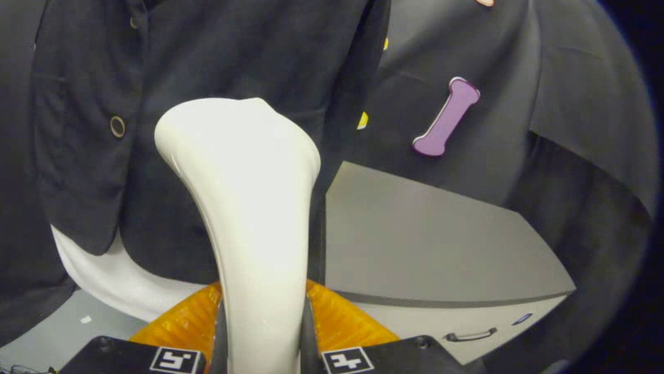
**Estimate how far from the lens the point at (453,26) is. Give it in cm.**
58.1 centimeters

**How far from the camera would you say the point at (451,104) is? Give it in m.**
0.730 meters

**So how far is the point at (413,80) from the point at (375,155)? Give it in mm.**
280 millimeters

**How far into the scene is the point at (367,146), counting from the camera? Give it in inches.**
30.6 inches

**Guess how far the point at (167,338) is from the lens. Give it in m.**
0.066 meters

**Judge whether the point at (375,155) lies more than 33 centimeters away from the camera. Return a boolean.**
true

